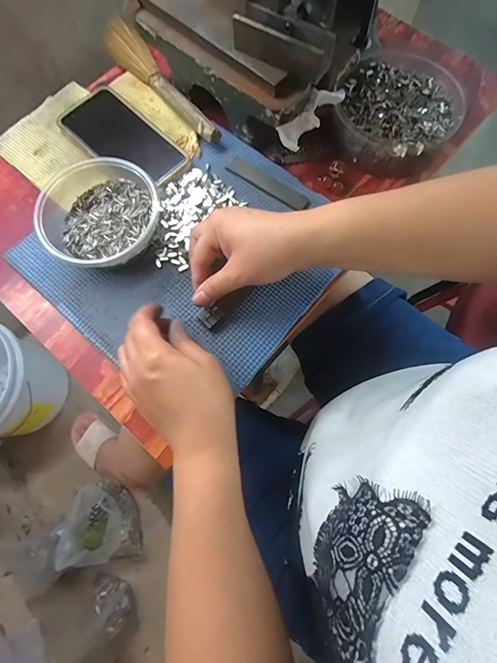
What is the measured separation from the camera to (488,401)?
0.198 m

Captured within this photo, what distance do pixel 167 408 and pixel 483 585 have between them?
0.203 metres

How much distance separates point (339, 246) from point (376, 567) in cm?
20.5

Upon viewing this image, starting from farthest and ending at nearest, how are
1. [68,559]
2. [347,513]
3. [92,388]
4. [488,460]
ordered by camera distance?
[68,559] → [92,388] → [347,513] → [488,460]

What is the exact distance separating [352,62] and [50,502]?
1134mm

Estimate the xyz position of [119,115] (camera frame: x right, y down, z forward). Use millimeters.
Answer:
(-149, -249, 412)

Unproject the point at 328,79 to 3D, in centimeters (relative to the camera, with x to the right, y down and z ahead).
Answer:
(8.0, -25.3, 35.8)

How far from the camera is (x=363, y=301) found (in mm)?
478

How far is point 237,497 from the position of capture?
0.885 feet

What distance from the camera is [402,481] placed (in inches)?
8.09

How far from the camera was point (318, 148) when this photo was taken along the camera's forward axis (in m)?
0.409

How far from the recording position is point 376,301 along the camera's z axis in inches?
18.86

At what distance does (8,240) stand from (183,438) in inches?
11.95

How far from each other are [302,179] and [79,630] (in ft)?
3.379

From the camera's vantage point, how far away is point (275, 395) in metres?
1.082

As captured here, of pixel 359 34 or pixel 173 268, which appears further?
pixel 359 34

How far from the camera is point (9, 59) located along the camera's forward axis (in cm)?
51.2

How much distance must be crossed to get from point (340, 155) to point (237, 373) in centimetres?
27.5

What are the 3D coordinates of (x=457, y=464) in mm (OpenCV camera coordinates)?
(114, 72, 194)

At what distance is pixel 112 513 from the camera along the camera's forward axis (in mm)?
835

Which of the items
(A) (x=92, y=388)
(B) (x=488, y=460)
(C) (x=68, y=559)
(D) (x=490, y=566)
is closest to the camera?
(D) (x=490, y=566)

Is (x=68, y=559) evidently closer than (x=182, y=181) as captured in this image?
No

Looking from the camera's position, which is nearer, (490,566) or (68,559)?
(490,566)
